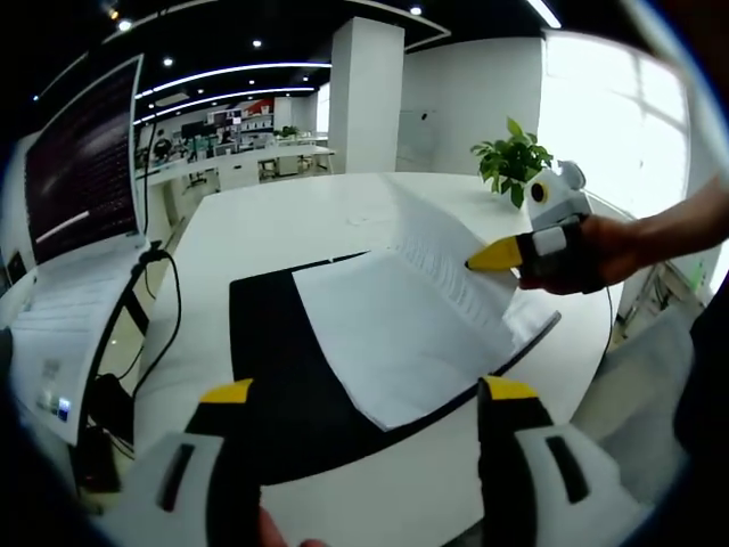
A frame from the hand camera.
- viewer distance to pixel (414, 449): 6.8 inches
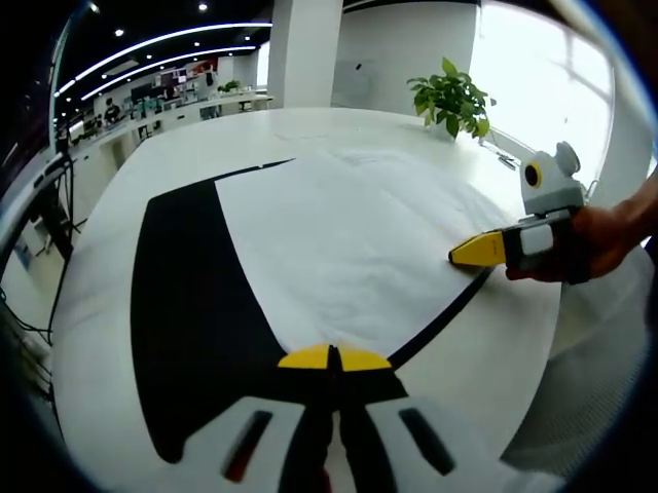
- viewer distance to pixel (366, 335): 5.0 inches
